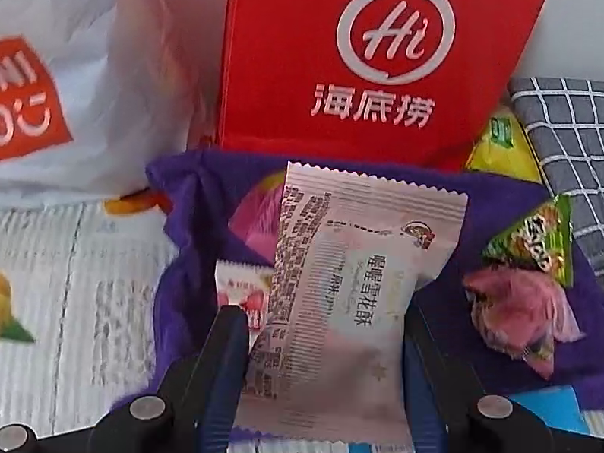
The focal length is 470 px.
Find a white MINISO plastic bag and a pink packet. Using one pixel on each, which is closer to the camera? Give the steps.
White MINISO plastic bag: at (4, 23), depth ≈ 20.1 cm
Pink packet: at (358, 243), depth ≈ 12.4 cm
Comparison: 12.4 < 20.1
Closer: pink packet
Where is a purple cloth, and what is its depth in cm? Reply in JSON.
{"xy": [206, 185], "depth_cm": 34.3}
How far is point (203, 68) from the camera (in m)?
0.41
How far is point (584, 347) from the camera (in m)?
0.32
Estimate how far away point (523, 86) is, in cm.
45.1
